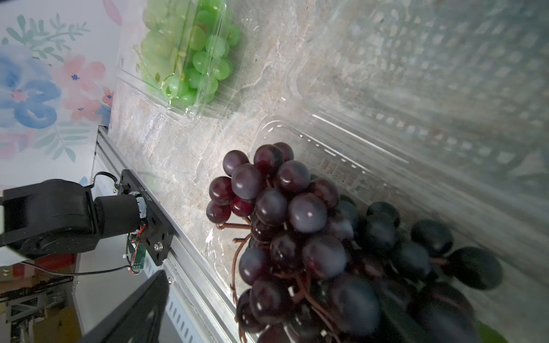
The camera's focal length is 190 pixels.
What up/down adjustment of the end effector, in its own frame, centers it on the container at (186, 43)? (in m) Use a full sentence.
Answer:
The up/down offset of the container at (186, 43) from the tool axis, in the gripper's own frame, is 0.108m up.
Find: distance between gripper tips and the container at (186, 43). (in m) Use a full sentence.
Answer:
The container at (186, 43) lies roughly 0.206m from the fingertips.
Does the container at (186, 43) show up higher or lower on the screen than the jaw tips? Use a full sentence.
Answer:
In the camera image, the container at (186, 43) appears higher than the jaw tips.
